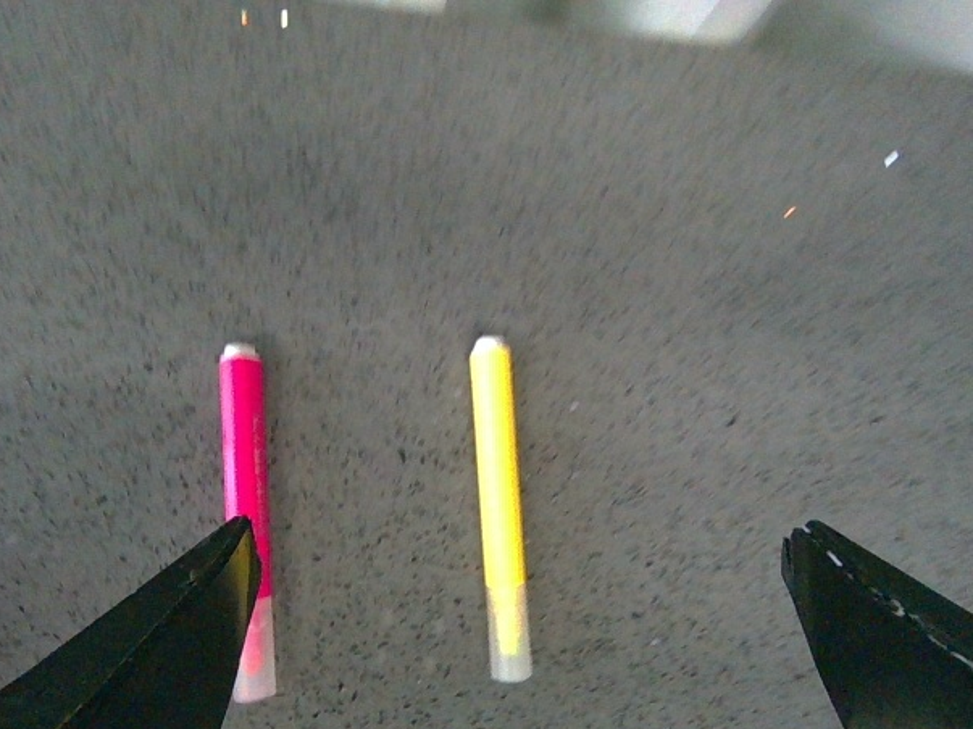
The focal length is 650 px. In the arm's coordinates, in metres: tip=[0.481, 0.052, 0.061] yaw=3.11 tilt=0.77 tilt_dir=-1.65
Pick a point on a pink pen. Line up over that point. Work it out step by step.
Pink pen: at (242, 418)
Where the gripper would land: (454, 546)
Gap right in the image ≈ -0.081 m
Gap up in the image ≈ 0.044 m
Image right, in the arm's axes = (cos(yaw), sin(yaw)) = (cos(3.11), sin(3.11)) = (-1.000, 0.032)
Image up, in the arm's axes = (-sin(yaw), cos(yaw)) = (-0.032, -1.000)
Move = gap right × image right + gap up × image up = -0.081 × (-1.000, 0.032) + 0.044 × (-0.032, -1.000) = (0.080, -0.047) m
Goal = tip + move = (0.481, 0.052) + (0.080, -0.047) = (0.561, 0.005) m
Distance to move = √(0.080² + (-0.047)²) = 0.093 m
Lined up already (within 0.02 m)? 0.093 ≥ 0.02, so no
